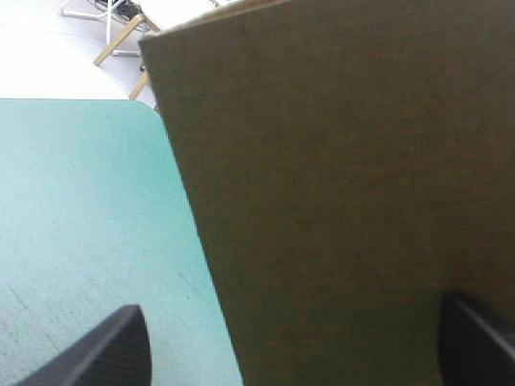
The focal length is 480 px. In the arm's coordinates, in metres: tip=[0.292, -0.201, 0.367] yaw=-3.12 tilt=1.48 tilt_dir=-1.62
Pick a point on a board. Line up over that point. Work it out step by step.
Board: at (368, 213)
Where the gripper would land: (293, 333)
Gap right in the picture ~ -0.003 m
Gap up in the picture ~ 0.011 m
Picture right, in the arm's axes = (cos(yaw), sin(yaw)) = (cos(-3.12), sin(-3.12)) = (-1.000, -0.022)
Picture up, in the arm's axes = (-sin(yaw), cos(yaw)) = (0.022, -1.000)
Move = gap right * picture right + gap up * picture up = -0.003 * (-1.000, -0.022) + 0.011 * (0.022, -1.000) = (0.003, -0.011) m
New position = tip + move = (0.292, -0.201) + (0.003, -0.011) = (0.295, -0.212) m
Length of the move = sqrt(0.003**2 + (-0.011)**2) = 0.011 m
Lined up before the move (within 0.02 m)? 0.011 < 0.02, so yes
